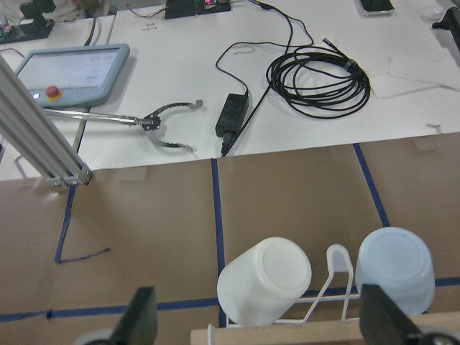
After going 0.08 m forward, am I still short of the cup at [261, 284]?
yep
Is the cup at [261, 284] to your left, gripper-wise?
nope
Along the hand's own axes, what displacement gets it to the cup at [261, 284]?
right 0.013 m, down 0.051 m and forward 0.120 m
